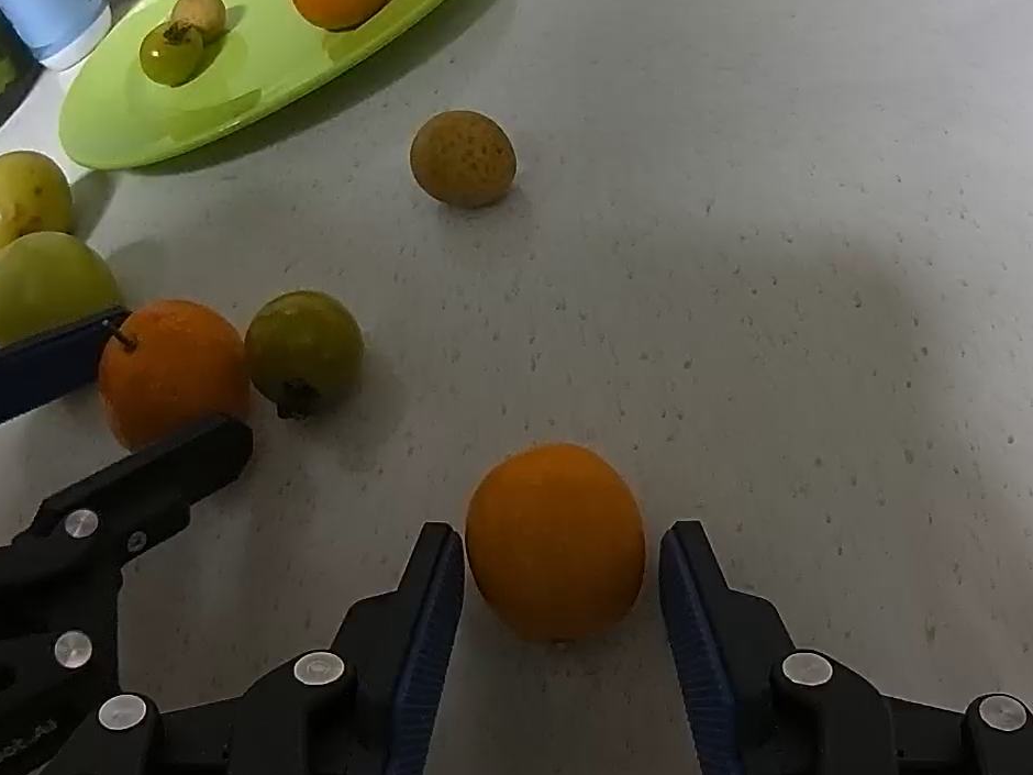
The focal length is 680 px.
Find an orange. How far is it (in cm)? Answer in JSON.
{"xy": [553, 522], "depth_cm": 10.7}
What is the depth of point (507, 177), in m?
0.17
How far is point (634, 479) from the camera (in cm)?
13.7
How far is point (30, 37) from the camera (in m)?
0.29
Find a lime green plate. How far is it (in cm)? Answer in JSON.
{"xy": [120, 120], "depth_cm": 23.3}
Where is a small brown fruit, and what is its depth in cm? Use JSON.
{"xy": [462, 155], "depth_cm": 16.6}
